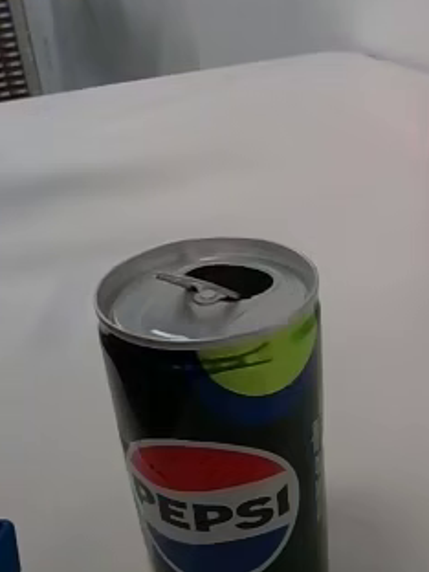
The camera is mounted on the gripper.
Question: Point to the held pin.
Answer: not visible

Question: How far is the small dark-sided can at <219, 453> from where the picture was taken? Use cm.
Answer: 15.9

